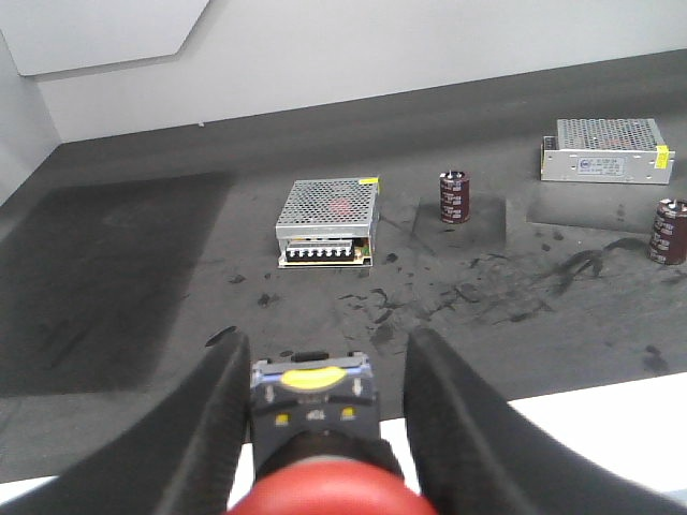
(1) I'd like the distance from the camera to point (295, 351). (in cm)
Solution: 43.6
(2) Compute the depth of point (519, 395) in camera coordinates. (in cm)
Solution: 37.1
(3) Going by depth from the camera, is point (625, 343) the nearer one relative to point (474, 475)?
Solution: no
(4) Estimate depth: point (319, 220). (in cm)
Solution: 53.9
(5) Distance between point (519, 395) and point (33, 237) please
(in cm)
Solution: 59.9
(6) How far does point (319, 220) sit from point (474, 475)? (in cm)
Solution: 47.2
